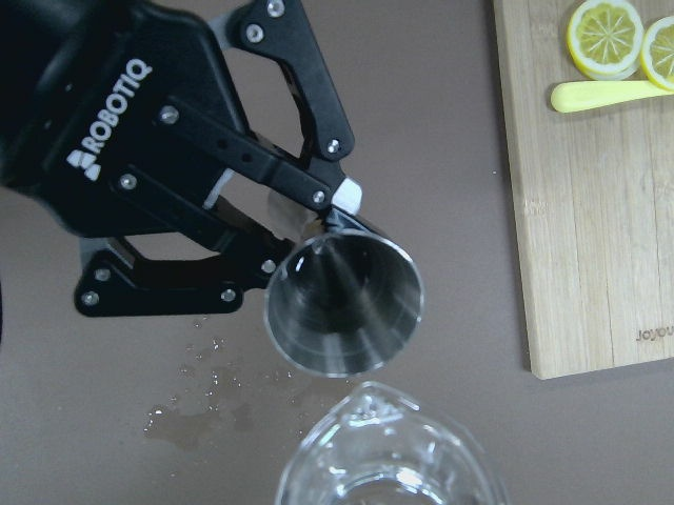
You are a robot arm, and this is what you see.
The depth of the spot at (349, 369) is 15 cm.
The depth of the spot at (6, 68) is 13 cm.
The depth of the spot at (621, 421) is 43 cm.
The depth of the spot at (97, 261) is 17 cm.
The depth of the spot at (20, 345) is 39 cm.
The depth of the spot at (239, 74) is 38 cm.
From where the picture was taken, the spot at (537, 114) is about 38 cm away.
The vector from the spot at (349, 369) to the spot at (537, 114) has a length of 31 cm.
